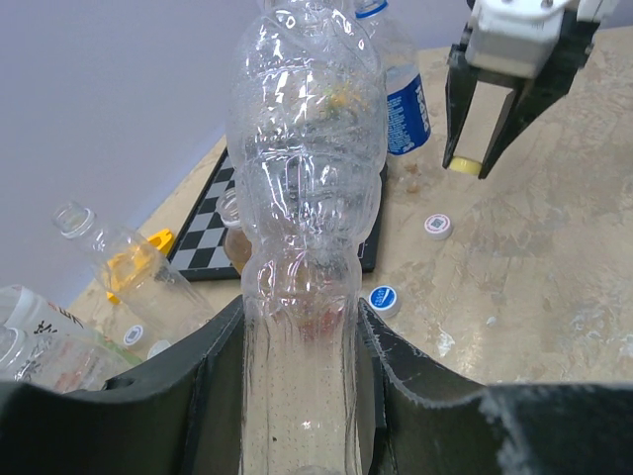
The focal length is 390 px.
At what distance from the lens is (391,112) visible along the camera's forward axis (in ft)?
1.330

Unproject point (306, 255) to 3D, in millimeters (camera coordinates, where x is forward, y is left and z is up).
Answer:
(105, 5, -4)

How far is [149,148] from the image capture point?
2.320 feet

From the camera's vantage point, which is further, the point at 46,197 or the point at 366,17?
the point at 46,197

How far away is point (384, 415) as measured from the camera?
0.062m

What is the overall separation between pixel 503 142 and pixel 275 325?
0.917 ft

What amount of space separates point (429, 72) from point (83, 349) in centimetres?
64.5

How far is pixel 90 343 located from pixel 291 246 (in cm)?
29.2

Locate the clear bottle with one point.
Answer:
[307,198]

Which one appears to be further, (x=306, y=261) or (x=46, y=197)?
(x=46, y=197)

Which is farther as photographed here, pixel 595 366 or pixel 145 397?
pixel 595 366

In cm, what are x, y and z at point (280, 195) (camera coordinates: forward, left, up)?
(10.7, 1.2, 1.2)

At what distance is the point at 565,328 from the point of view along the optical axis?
1.063ft

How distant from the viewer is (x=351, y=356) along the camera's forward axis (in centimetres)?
10.9

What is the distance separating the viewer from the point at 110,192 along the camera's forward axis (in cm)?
66.2

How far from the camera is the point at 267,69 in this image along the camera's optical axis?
11.5 cm

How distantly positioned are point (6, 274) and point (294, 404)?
0.649m

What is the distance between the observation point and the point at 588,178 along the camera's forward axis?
16.19 inches
